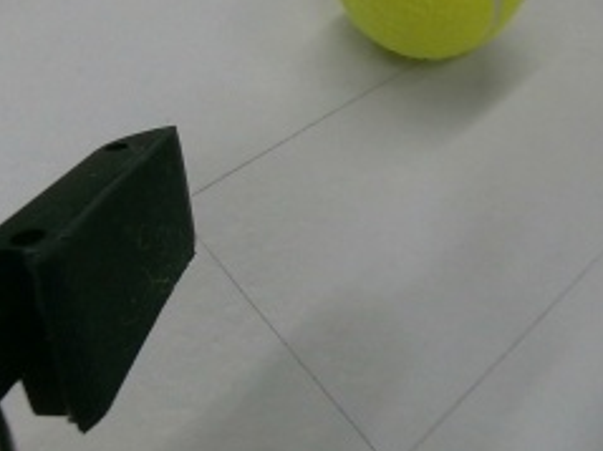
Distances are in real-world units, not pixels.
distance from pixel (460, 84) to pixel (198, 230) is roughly 10.2 centimeters
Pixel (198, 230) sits 15.9 centimeters from the camera.
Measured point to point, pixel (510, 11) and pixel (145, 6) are 13.1 centimeters apart.
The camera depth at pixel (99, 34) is 20.2 centimeters.
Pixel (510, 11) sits 16.3 centimeters from the camera.
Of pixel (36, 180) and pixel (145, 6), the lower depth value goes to pixel (36, 180).
